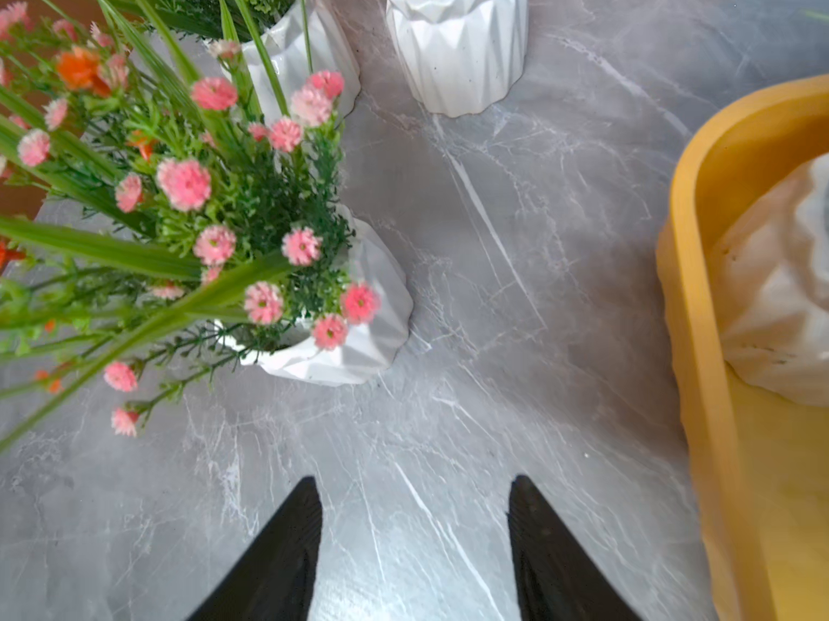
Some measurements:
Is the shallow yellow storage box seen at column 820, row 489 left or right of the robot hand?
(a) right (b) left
a
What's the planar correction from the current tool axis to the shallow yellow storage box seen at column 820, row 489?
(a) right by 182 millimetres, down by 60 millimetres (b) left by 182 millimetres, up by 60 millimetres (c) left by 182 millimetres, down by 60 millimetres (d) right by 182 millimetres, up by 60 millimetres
a
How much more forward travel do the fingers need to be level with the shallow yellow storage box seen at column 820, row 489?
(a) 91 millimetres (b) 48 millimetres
b
